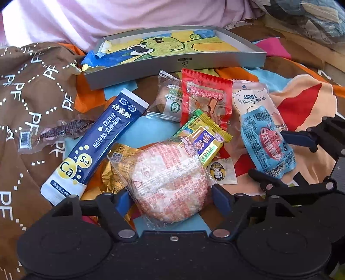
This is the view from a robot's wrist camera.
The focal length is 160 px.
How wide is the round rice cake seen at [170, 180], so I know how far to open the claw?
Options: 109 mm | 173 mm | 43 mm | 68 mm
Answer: 68 mm
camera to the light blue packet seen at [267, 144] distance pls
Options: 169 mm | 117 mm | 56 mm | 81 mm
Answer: 169 mm
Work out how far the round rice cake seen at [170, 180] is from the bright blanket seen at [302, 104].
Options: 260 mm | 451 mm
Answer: 260 mm
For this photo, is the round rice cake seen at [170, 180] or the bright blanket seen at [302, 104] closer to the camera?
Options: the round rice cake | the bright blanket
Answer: the round rice cake
